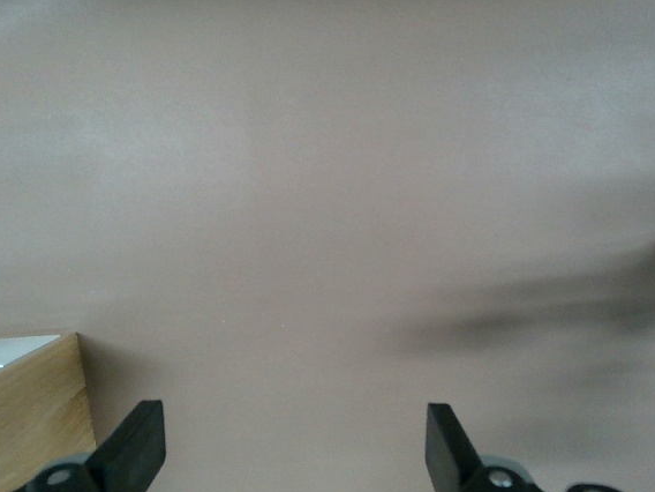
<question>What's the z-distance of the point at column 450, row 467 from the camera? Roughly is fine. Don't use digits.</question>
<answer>one hundred twenty-two millimetres</answer>
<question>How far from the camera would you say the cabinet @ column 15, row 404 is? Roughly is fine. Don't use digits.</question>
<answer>four hundred fifty-six millimetres</answer>
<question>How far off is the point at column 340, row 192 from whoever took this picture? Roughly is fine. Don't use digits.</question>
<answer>five hundred nineteen millimetres</answer>
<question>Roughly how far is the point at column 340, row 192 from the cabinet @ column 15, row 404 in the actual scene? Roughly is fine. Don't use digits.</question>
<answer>four hundred eleven millimetres</answer>
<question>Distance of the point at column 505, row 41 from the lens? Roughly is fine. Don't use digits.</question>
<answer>four hundred eighty-six millimetres</answer>
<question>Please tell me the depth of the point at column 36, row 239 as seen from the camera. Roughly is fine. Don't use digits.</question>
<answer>five hundred forty-five millimetres</answer>
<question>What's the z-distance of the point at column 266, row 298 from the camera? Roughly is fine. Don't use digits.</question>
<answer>five hundred forty-four millimetres</answer>
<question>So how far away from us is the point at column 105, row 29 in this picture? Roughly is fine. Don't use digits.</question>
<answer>four hundred ninety-nine millimetres</answer>
